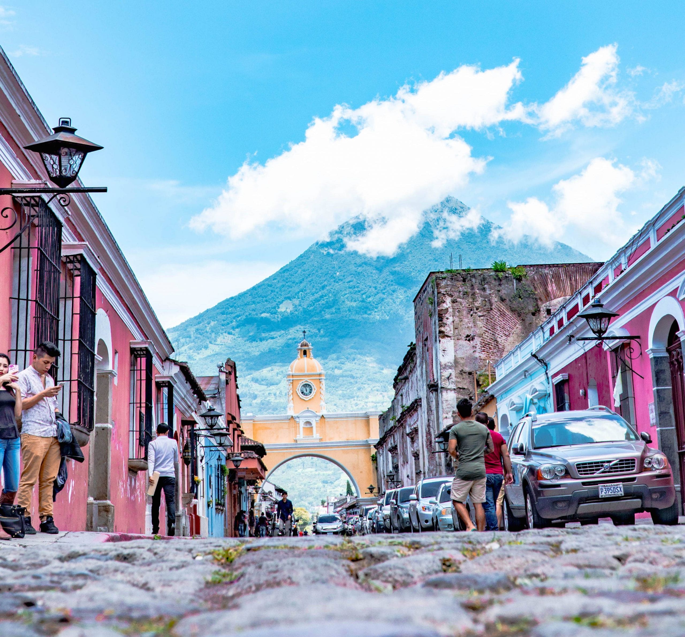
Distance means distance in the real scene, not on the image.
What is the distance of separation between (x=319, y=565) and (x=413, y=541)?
174 cm

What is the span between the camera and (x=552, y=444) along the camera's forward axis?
11.0 m

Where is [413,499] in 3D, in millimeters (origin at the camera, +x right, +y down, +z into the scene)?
(1442, 3690, 18625)

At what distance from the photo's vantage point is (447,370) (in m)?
32.1

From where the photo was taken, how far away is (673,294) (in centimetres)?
1391

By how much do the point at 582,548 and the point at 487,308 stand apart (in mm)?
27363

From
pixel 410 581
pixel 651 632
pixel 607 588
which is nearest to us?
pixel 651 632

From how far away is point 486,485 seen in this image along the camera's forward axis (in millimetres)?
10516

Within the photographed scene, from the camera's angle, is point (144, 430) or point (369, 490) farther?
point (369, 490)

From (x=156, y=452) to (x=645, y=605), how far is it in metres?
10.1

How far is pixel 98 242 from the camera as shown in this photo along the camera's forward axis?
14023 millimetres

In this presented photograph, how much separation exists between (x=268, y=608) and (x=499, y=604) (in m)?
0.78

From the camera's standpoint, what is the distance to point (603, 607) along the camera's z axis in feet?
9.52

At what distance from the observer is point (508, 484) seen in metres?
10.9

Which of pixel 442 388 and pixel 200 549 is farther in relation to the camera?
pixel 442 388

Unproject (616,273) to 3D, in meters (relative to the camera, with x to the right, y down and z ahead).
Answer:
(5.03, -0.83, 16.78)

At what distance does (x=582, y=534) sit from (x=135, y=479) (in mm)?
11886

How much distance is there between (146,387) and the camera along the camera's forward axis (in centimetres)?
1744

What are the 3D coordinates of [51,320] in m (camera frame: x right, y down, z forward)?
(-3.15, 0.02, 9.90)

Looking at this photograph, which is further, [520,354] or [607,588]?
[520,354]

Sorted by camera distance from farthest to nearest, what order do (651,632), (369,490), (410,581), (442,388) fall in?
(369,490), (442,388), (410,581), (651,632)

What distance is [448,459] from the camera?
33.0 m

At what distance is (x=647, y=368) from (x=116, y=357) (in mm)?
8972
